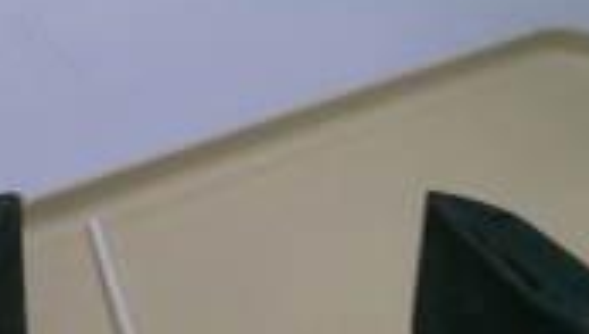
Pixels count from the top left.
Query: What's the camera depth reading for the spot at pixel (x=59, y=15), in centimeters?
Result: ~35.9 centimetres
Query: What's the distance to the spot at pixel (x=400, y=39) from the camera position, in centimeters?
Result: ~39.3 centimetres
Query: Tell me the distance from the camera to the spot at pixel (x=246, y=247). In centimeters, please.
Result: ~26.6 centimetres
Query: Which is at a greater distance from the camera, the spot at pixel (x=107, y=185) or the spot at pixel (x=45, y=97)?
Result: the spot at pixel (x=45, y=97)
